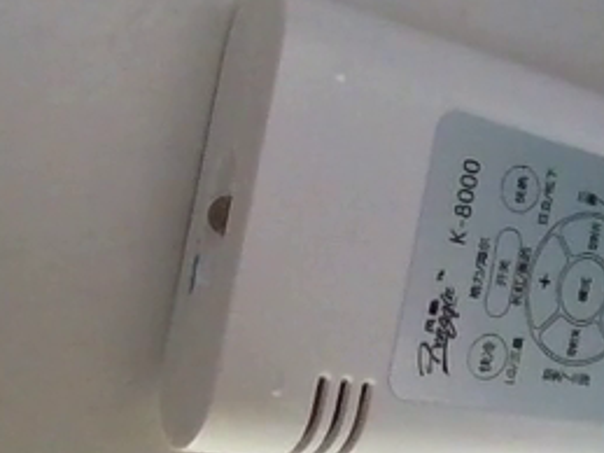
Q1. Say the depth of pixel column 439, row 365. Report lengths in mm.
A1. 112 mm.

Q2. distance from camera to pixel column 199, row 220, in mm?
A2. That's 111 mm.

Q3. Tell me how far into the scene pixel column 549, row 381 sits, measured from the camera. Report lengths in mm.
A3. I'd estimate 120 mm.

